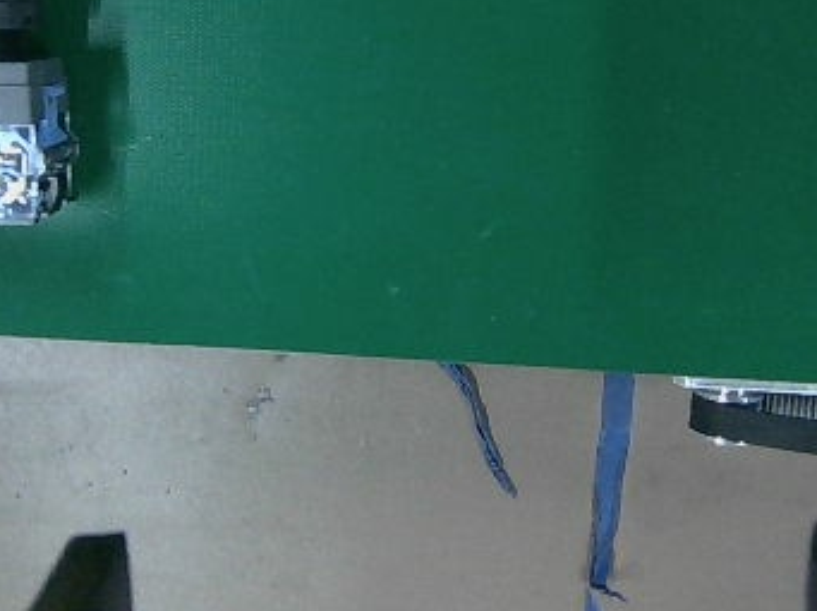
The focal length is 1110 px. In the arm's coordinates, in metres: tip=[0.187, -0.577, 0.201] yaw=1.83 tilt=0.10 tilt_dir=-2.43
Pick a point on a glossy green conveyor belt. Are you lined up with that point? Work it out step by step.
Glossy green conveyor belt: pixel (533, 75)
Spot straight below the gripper: (450, 360)
Offset right in the picture ≈ 0.022 m
Offset up in the picture ≈ 0.075 m
Picture right, in the arm's axes = (cos(yaw), sin(yaw)) = (cos(1.83), sin(1.83)) = (-0.256, 0.967)
Picture up, in the arm's axes = (-sin(yaw), cos(yaw)) = (-0.967, -0.256)
Move = offset right · picture right + offset up · picture up = 0.022 · (-0.256, 0.967) + 0.075 · (-0.967, -0.256) = (-0.078, 0.002) m
Goal = tip + move = (0.187, -0.577) + (-0.078, 0.002) = (0.109, -0.575) m
Length of the move = √((-0.078)² + 0.002²) = 0.078 m
Lined up (within 0.02 m)? 0.078 ≥ 0.02, so no
